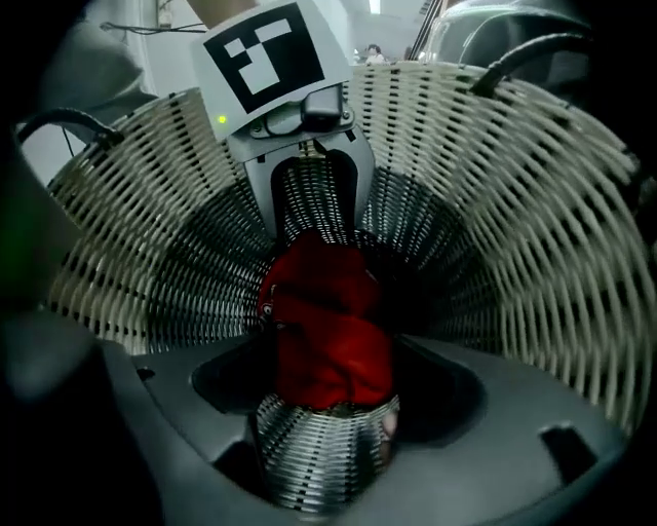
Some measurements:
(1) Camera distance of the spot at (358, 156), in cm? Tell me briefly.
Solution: The depth is 12.1 cm.
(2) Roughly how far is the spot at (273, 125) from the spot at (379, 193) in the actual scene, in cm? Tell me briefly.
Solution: Close to 19.4 cm.
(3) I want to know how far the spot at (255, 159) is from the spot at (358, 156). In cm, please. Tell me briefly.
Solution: Just about 8.6 cm.
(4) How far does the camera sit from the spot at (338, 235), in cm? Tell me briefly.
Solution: Around 32.2 cm.
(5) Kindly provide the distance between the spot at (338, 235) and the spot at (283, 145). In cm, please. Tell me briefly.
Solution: 23.0 cm
